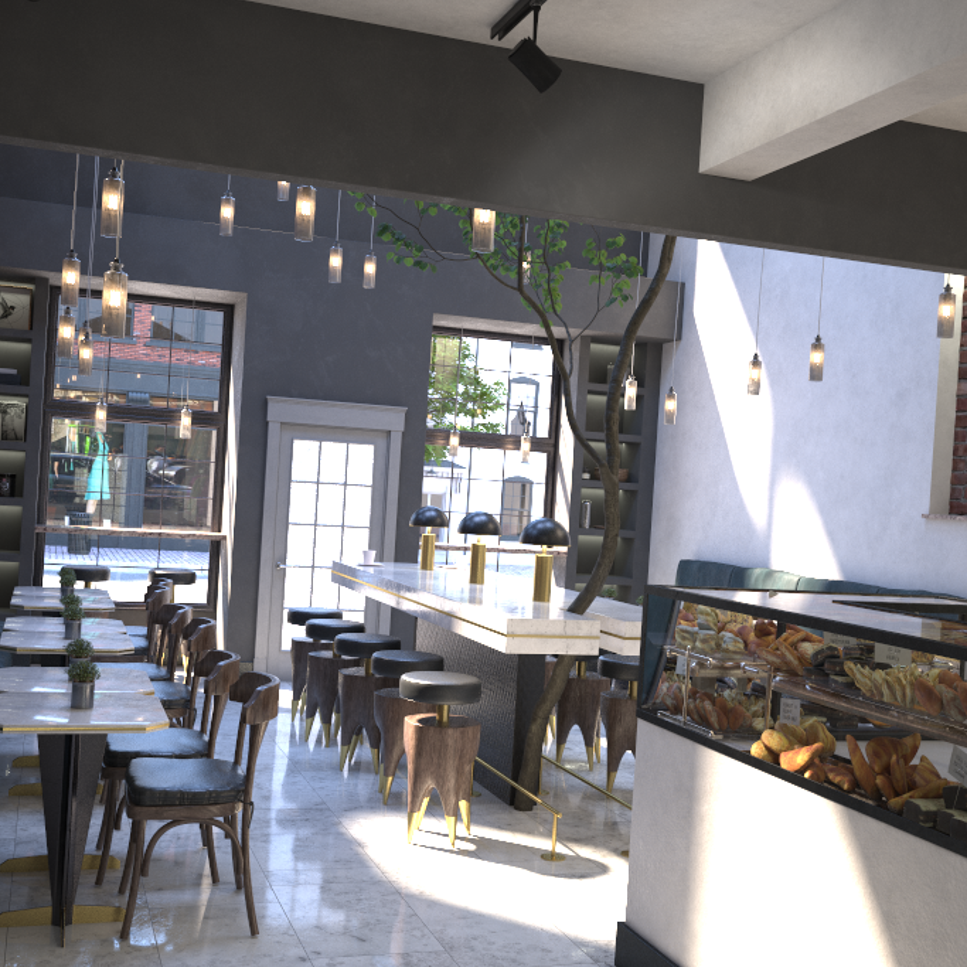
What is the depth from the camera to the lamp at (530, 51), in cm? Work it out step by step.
Edges: (532, 5), (555, 81)
Real span across the view ≈ 22.3 cm
Span in pixels = √((555 - 532)² + (81 - 5)²) = 79 px
Focal length ≈ 1260 px
Distance from the camera = focal length × real span / span in pixels = 1260 × 22.3 / 79 = 355.7 cm
